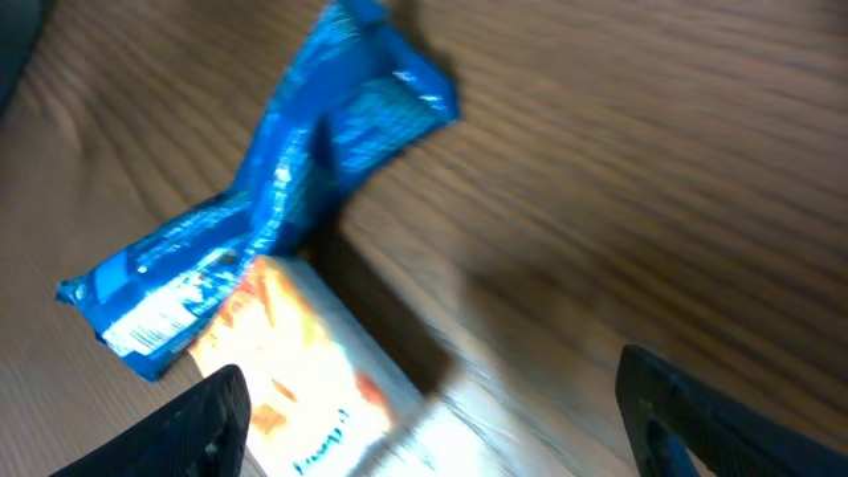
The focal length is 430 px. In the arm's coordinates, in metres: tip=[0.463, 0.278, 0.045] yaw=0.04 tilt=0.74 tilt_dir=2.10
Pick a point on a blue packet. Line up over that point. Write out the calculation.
Blue packet: at (363, 97)
Where the gripper would land: (481, 372)
Error right in the image ≈ -0.031 m
Error up in the image ≈ 0.090 m
Image right, in the arm's axes = (cos(yaw), sin(yaw)) = (cos(0.04), sin(0.04)) = (0.999, 0.040)
Image up, in the arm's axes = (-sin(yaw), cos(yaw)) = (-0.040, 0.999)
Move = error right × image right + error up × image up = -0.031 × (0.999, 0.040) + 0.090 × (-0.040, 0.999) = (-0.035, 0.089) m
Target = tip + move = (0.463, 0.278) + (-0.035, 0.089) = (0.428, 0.367) m
Distance to move = √((-0.035)² + 0.089²) = 0.096 m
Already lined up (within 0.02 m)? 0.096 ≥ 0.02, so no
